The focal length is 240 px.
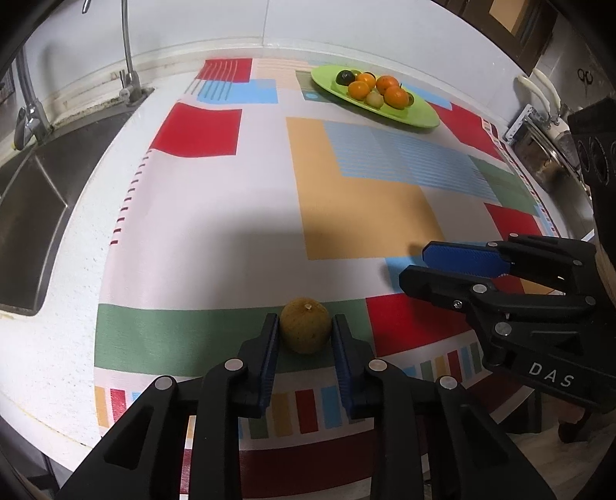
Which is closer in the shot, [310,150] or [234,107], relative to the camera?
[310,150]

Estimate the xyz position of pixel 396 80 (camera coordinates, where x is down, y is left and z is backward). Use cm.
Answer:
(-30.1, -15.3, -28.7)

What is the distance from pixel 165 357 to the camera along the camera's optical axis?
0.106 m

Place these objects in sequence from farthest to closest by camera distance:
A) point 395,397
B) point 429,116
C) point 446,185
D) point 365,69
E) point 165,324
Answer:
point 365,69
point 429,116
point 446,185
point 165,324
point 395,397

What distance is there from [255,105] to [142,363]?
0.281 m

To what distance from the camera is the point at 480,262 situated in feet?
0.370

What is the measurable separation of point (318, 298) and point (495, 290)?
0.320 feet

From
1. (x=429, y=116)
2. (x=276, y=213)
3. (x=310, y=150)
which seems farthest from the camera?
(x=429, y=116)

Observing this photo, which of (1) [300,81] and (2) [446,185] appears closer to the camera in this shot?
(2) [446,185]

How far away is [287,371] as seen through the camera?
11.7 centimetres

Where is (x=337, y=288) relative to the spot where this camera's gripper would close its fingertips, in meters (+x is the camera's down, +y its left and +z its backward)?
(-0.018, -0.020, -0.014)

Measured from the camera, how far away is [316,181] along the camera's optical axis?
0.185 m

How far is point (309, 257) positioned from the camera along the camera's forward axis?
15.1 centimetres

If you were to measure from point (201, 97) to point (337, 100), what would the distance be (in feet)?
0.609

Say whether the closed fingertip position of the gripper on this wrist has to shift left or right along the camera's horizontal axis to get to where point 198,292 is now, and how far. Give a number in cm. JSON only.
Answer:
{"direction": "left", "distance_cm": 6.2}

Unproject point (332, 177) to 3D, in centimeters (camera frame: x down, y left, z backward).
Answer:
(-7.1, -2.3, -19.1)

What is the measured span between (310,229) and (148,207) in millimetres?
120

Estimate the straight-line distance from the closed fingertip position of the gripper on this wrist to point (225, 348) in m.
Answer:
0.047

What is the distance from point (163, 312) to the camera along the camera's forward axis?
11.7 cm

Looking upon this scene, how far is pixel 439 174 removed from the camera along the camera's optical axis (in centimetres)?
23.4

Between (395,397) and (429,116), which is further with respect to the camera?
(429,116)

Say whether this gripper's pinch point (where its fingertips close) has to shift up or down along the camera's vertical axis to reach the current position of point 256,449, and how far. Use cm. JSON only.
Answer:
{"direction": "down", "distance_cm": 6.4}

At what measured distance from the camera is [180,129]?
0.185 m

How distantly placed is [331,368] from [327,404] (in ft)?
0.069

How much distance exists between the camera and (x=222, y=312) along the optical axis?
0.125 meters

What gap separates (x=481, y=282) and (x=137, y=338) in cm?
18.2

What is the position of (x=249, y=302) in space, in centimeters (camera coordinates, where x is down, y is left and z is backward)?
(2.3, 3.2, -13.1)
